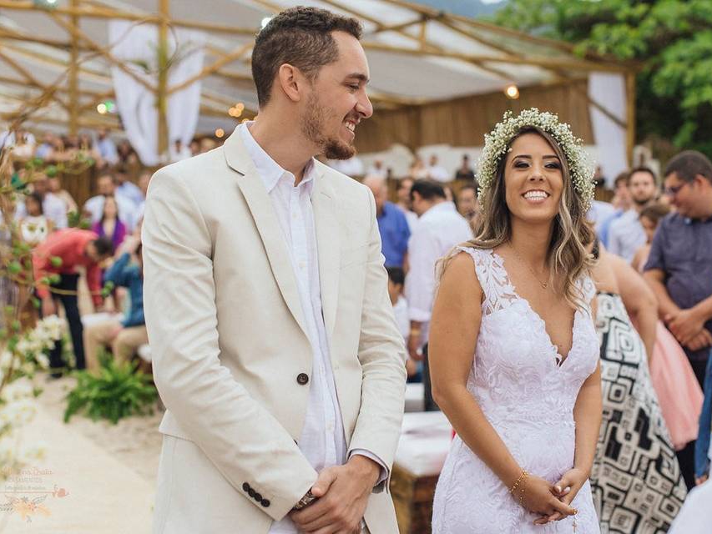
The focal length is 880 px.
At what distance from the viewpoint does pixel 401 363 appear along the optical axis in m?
2.33

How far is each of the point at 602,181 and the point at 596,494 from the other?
1026 cm

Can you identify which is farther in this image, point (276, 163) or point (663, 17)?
point (663, 17)

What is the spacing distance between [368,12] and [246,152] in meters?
13.1

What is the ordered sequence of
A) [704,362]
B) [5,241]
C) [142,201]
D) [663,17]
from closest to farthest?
[704,362] < [5,241] < [142,201] < [663,17]

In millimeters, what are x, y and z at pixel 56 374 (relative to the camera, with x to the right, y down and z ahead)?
(-3211, 1150, 9537)

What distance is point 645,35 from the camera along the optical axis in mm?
16854

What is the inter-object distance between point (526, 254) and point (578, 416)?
22.0 inches

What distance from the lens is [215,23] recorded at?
15548mm

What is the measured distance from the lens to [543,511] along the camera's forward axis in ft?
8.62

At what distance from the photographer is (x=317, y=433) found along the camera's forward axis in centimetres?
206

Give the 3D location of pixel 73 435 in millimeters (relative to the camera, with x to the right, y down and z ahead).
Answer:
(-2249, 1344, 7070)

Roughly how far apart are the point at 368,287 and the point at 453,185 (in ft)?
43.9

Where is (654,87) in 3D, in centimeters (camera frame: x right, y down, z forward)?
(576, -347, 1694)

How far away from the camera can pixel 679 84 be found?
16857 mm

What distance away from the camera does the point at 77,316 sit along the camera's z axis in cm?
939

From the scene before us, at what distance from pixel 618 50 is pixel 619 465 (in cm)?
1435

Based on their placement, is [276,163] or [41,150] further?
[41,150]

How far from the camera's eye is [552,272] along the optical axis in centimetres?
285

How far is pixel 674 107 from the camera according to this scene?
18.6 m

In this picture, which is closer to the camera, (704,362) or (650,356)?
(650,356)

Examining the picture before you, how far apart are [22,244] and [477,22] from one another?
12100mm

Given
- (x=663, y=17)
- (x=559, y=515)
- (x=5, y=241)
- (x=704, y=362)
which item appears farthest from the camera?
(x=663, y=17)
